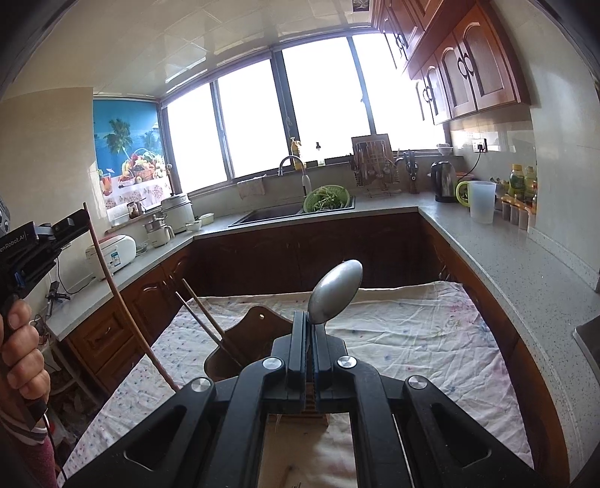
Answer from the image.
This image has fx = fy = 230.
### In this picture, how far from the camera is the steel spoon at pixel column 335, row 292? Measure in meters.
0.10

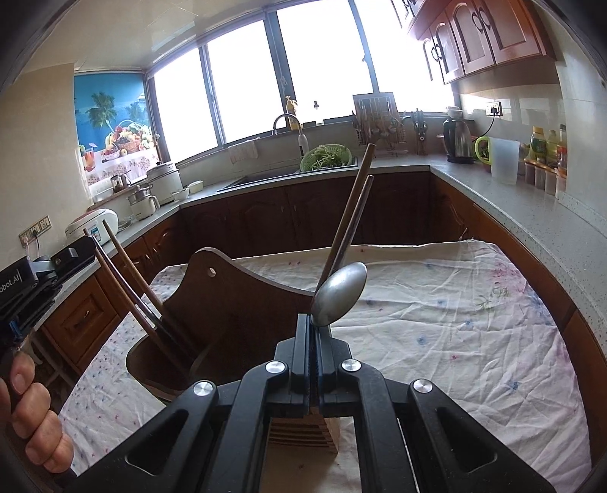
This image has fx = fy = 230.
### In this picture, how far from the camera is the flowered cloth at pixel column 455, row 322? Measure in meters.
0.26

